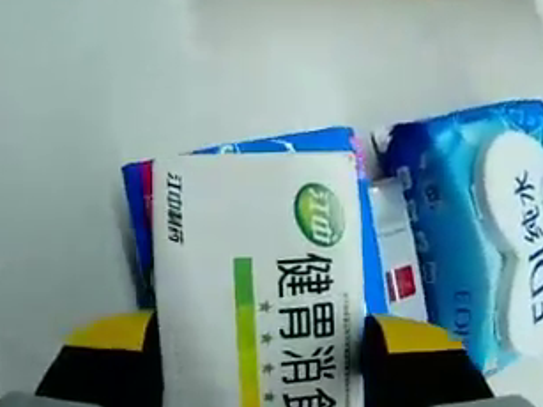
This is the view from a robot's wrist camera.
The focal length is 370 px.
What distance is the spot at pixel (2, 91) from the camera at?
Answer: Somewhere near 186 mm.
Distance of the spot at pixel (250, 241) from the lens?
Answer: Roughly 110 mm from the viewpoint.
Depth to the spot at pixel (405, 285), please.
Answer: Close to 182 mm.
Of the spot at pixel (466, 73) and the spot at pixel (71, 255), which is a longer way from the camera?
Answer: The spot at pixel (466, 73) is further.
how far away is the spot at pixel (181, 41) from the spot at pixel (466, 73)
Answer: Close to 199 mm.
